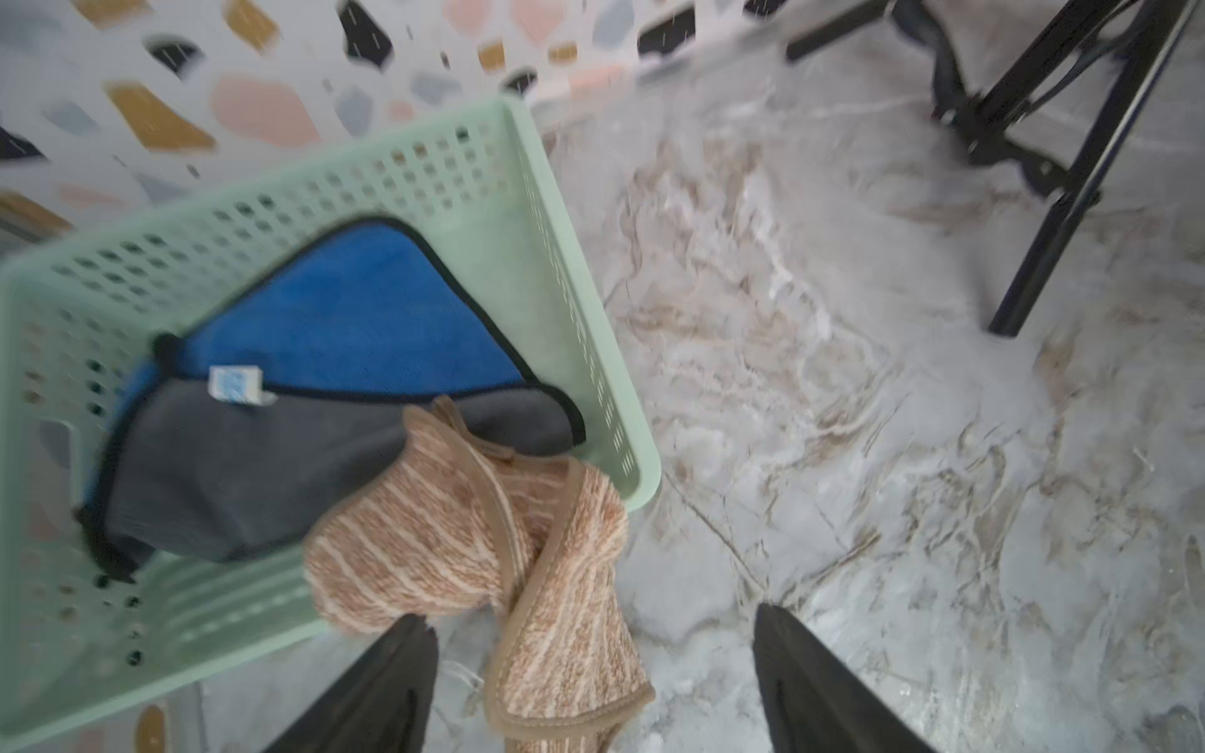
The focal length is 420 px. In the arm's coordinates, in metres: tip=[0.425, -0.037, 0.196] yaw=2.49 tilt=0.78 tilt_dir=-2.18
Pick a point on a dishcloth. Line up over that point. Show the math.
Dishcloth: at (521, 534)
Where the gripper would land: (607, 578)
Offset right in the image ≈ -0.037 m
Offset up in the image ≈ 0.019 m
Image right, in the arm's axes = (cos(yaw), sin(yaw)) = (cos(2.49), sin(2.49)) = (-0.795, 0.606)
Image up, in the arm's axes = (-sin(yaw), cos(yaw)) = (-0.606, -0.795)
Move = offset right · image right + offset up · image up = -0.037 · (-0.795, 0.606) + 0.019 · (-0.606, -0.795) = (0.018, -0.038) m
New position = tip + move = (0.425, -0.037) + (0.018, -0.038) = (0.443, -0.075) m
Distance to move = √(0.018² + (-0.038)²) = 0.042 m
Lined up before the move (within 0.02 m)? 0.042 ≥ 0.02, so no
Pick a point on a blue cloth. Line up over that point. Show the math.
Blue cloth: at (352, 312)
Where the gripper would land: (607, 578)
Offset right in the image ≈ -0.183 m
Offset up in the image ≈ 0.160 m
Image right, in the arm's axes = (cos(yaw), sin(yaw)) = (cos(2.49), sin(2.49)) = (-0.795, 0.606)
Image up, in the arm's axes = (-sin(yaw), cos(yaw)) = (-0.606, -0.795)
Move = offset right · image right + offset up · image up = -0.183 · (-0.795, 0.606) + 0.160 · (-0.606, -0.795) = (0.049, -0.238) m
New position = tip + move = (0.425, -0.037) + (0.049, -0.238) = (0.474, -0.275) m
Distance to move = √(0.049² + (-0.238)²) = 0.243 m
Lined up before the move (within 0.02 m)? 0.243 ≥ 0.02, so no
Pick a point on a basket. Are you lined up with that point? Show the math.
Basket: at (587, 312)
Where the gripper would land: (607, 578)
Offset right in the image ≈ -0.009 m
Offset up in the image ≈ 0.122 m
Image right, in the arm's axes = (cos(yaw), sin(yaw)) = (cos(2.49), sin(2.49)) = (-0.795, 0.606)
Image up, in the arm's axes = (-sin(yaw), cos(yaw)) = (-0.606, -0.795)
Move = offset right · image right + offset up · image up = -0.009 · (-0.795, 0.606) + 0.122 · (-0.606, -0.795) = (-0.067, -0.102) m
New position = tip + move = (0.425, -0.037) + (-0.067, -0.102) = (0.358, -0.139) m
Distance to move = √((-0.067)² + (-0.102)²) = 0.122 m
Lined up (within 0.02 m)? 0.122 ≥ 0.02, so no
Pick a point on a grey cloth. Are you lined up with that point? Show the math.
Grey cloth: at (248, 469)
Where the gripper would land: (607, 578)
Offset right in the image ≈ -0.231 m
Offset up in the image ≈ 0.056 m
Image right, in the arm's axes = (cos(yaw), sin(yaw)) = (cos(2.49), sin(2.49)) = (-0.795, 0.606)
Image up, in the arm's axes = (-sin(yaw), cos(yaw)) = (-0.606, -0.795)
Move = offset right · image right + offset up · image up = -0.231 · (-0.795, 0.606) + 0.056 · (-0.606, -0.795) = (0.150, -0.185) m
New position = tip + move = (0.425, -0.037) + (0.150, -0.185) = (0.575, -0.222) m
Distance to move = √(0.150² + (-0.185)²) = 0.238 m
Lined up (within 0.02 m)? 0.238 ≥ 0.02, so no
